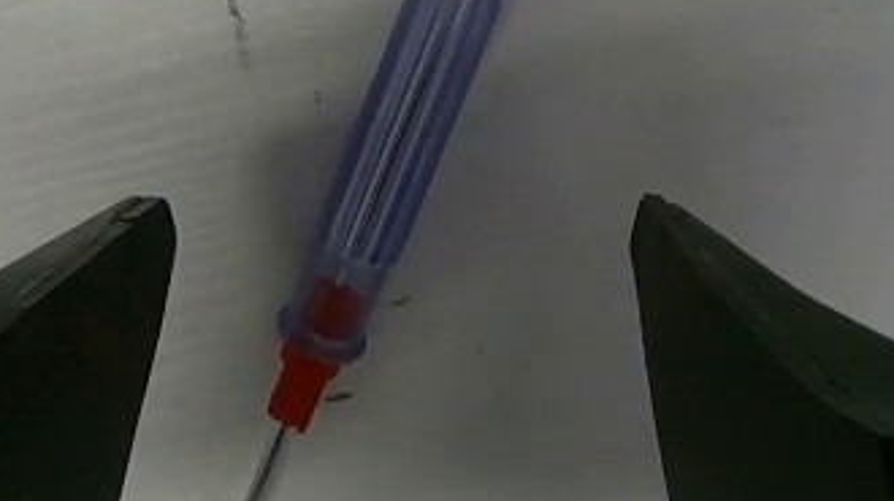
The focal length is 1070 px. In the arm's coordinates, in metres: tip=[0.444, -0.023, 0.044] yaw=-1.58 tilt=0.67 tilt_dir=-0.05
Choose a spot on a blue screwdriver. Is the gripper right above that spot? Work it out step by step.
Blue screwdriver: at (448, 20)
Where the gripper would land: (401, 177)
Gap right in the picture: about 0.007 m
Gap up in the picture: about 0.026 m
Picture right, in the arm's axes = (cos(yaw), sin(yaw)) = (cos(-1.58), sin(-1.58)) = (-0.009, -1.000)
Picture up, in the arm's axes = (-sin(yaw), cos(yaw)) = (1.000, -0.009)
Move = gap right * picture right + gap up * picture up = 0.007 * (-0.009, -1.000) + 0.026 * (1.000, -0.009) = (0.026, -0.007) m
Goal = tip + move = (0.444, -0.023) + (0.026, -0.007) = (0.470, -0.030) m
Distance to move = sqrt(0.026^2 + (-0.007)^2) = 0.027 m
Lined up (within 0.02 m)? 0.027 >= 0.02, so no
